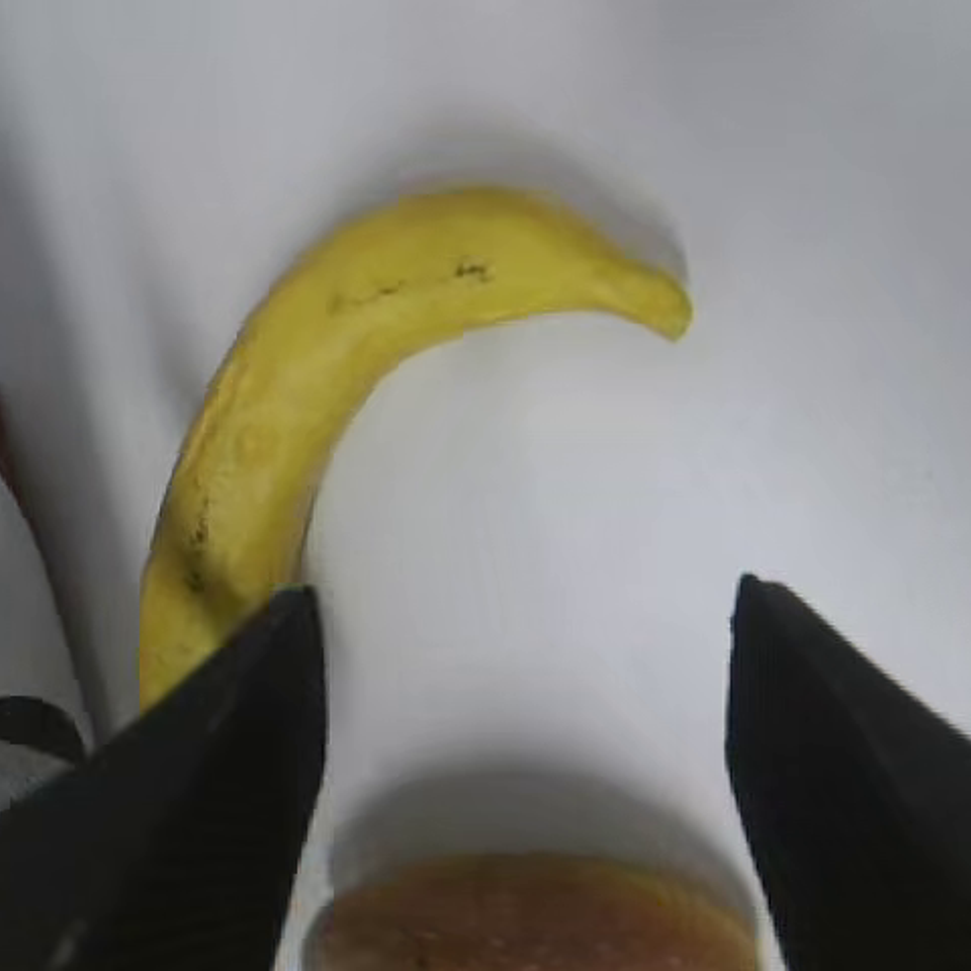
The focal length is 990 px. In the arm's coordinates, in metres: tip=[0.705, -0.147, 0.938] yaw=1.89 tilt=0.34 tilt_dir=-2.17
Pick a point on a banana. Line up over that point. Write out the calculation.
Banana: at (336, 395)
Going straight down, the gripper lands at: (624, 467)
Error right in the picture ≈ -0.064 m
Error up in the picture ≈ 0.020 m
Picture right, in the arm's axes = (cos(yaw), sin(yaw)) = (cos(1.89), sin(1.89)) = (-0.314, 0.949)
Picture up, in the arm's axes = (-sin(yaw), cos(yaw)) = (-0.949, -0.314)
Move = error right × picture right + error up × picture up = -0.064 × (-0.314, 0.949) + 0.020 × (-0.949, -0.314) = (0.001, -0.067) m
New position = tip + move = (0.705, -0.147) + (0.001, -0.067) = (0.706, -0.214) m
Length of the move = √(0.001² + (-0.067)²) = 0.067 m
Lined up before the move (within 0.02 m)? 0.067 ≥ 0.02, so no
